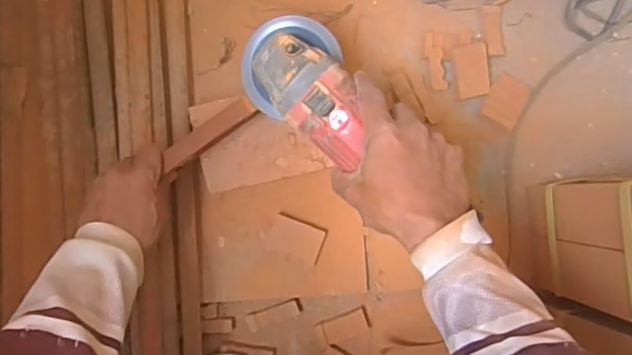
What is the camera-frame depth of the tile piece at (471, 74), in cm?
66.2
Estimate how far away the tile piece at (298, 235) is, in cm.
63.8
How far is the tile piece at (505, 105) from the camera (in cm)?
68.2
